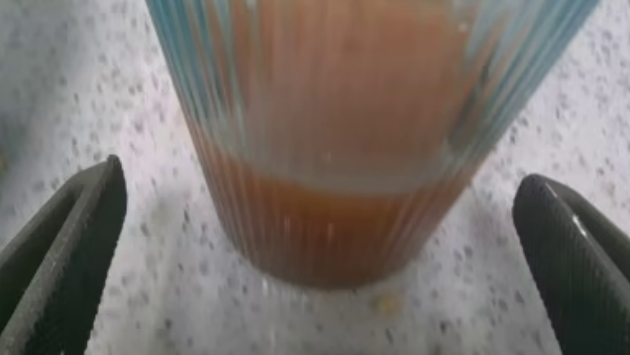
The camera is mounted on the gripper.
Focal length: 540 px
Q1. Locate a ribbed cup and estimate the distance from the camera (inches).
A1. (369, 89), 3 inches

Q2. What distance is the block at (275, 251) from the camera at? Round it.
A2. not in frame

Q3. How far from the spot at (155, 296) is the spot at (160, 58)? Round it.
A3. 4 inches

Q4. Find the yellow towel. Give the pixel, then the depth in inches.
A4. yellow towel not visible

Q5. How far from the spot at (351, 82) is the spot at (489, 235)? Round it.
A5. 4 inches

